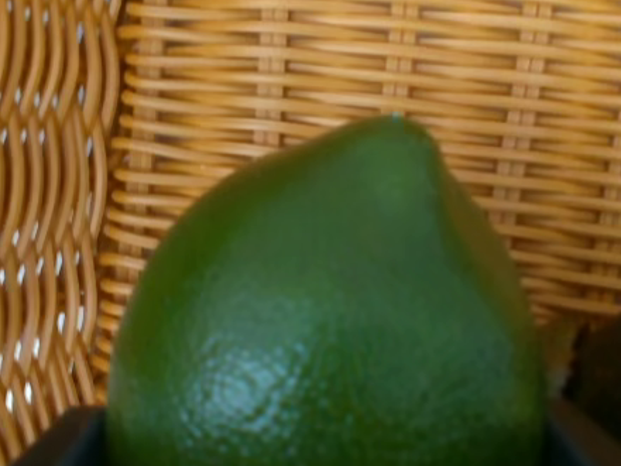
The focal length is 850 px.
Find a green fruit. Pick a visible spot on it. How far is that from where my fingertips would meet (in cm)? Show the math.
Where the fingertips would meet: at (322, 449), depth ≈ 12.0 cm
Green fruit: at (326, 386), depth ≈ 9.0 cm
Ahead = object depth − fingertip depth = 9.0 − 12.0 = -3.0 cm
Right of the fingertips ≈ -0.1 cm
Down from the fingertips ≈ -1.4 cm
Total distance = √(ahead² + right² + down²) = √((-3.0)² + (-0.1)² + (-1.4)²) = 3.3 cm
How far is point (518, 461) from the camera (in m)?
0.099
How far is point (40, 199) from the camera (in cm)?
16.7
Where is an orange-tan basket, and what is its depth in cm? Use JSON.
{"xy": [67, 55], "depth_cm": 16.9}
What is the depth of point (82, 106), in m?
0.176
